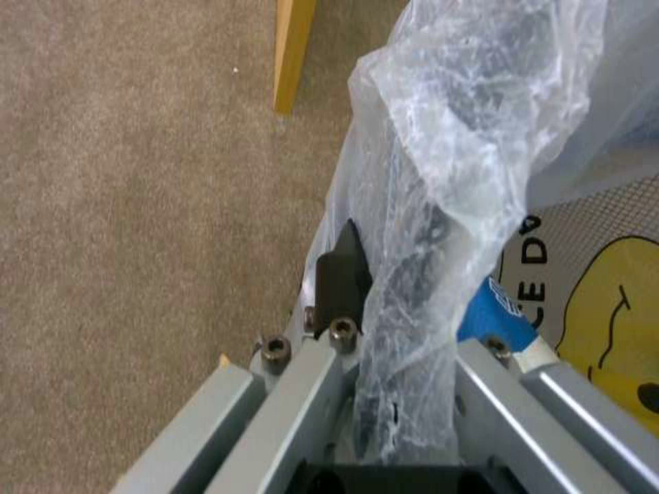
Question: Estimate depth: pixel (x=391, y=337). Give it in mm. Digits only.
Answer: 92

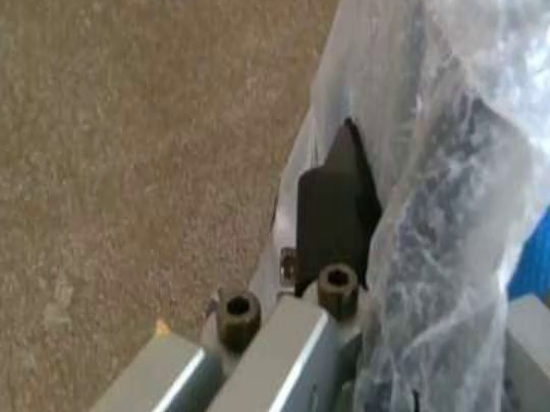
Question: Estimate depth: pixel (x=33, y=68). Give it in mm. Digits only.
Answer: 365

